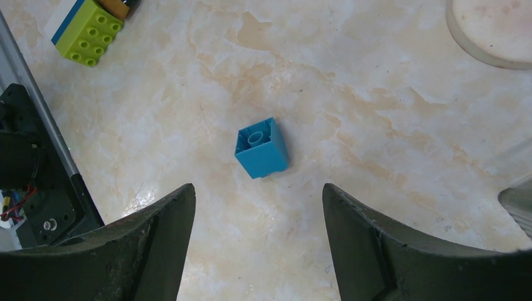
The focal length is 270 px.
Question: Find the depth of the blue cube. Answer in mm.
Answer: 198

